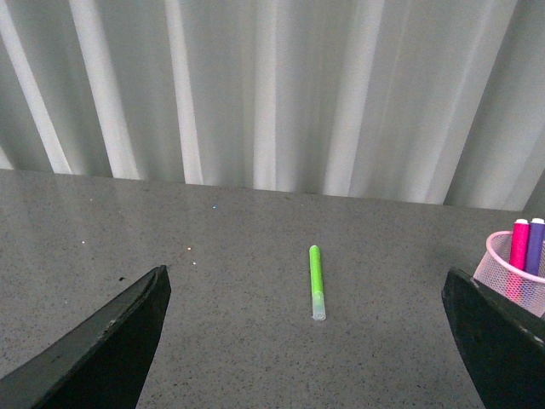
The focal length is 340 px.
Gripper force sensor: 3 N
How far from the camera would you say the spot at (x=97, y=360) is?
0.065 metres.
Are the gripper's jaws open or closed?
Open
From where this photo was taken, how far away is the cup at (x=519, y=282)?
0.375 metres.
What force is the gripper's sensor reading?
3 N
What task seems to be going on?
It looks like loose pens are being picked up and put into a mesh holder.
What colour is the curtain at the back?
The curtain is pale grey.
